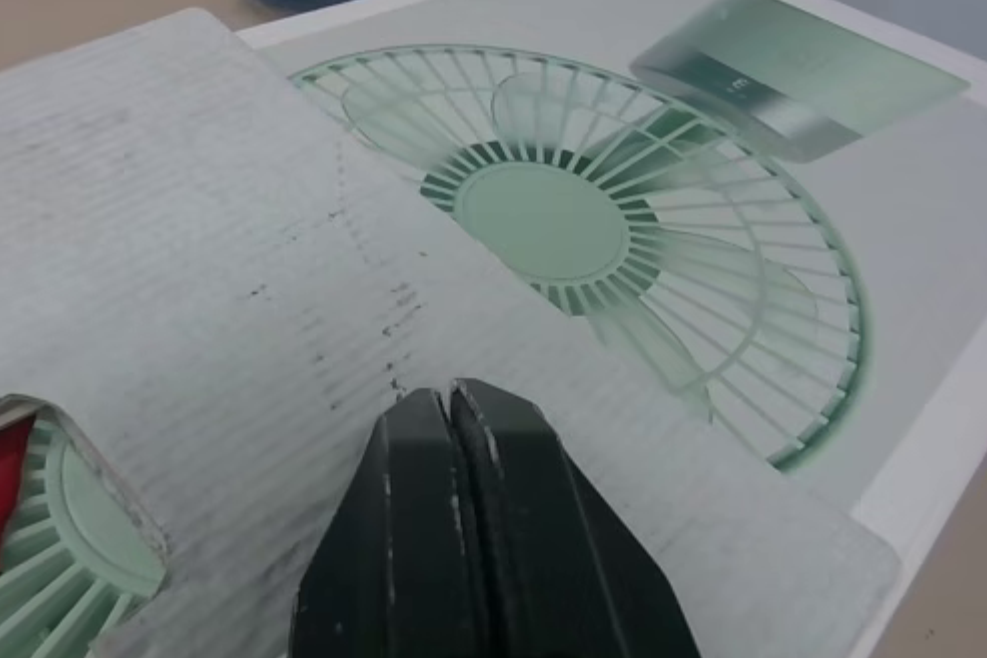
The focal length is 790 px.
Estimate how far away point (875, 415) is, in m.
0.119
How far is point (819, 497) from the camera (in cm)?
10.5
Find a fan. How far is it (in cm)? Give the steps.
Pixel: (617, 199)
Opposite edges: (421, 47), (858, 382)
Size in the image = √((858 - 421)² + (382 - 47)²) = 551 px
True size ≈ 10.4 cm
Depth = focal length · true size / size in the image = 790 · 10.4 / 551 = 14.9 cm
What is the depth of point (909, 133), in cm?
17.5
